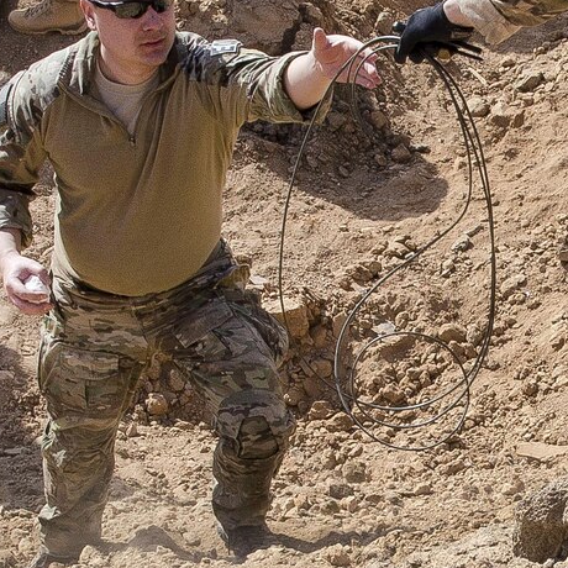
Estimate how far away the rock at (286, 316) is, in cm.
617.6
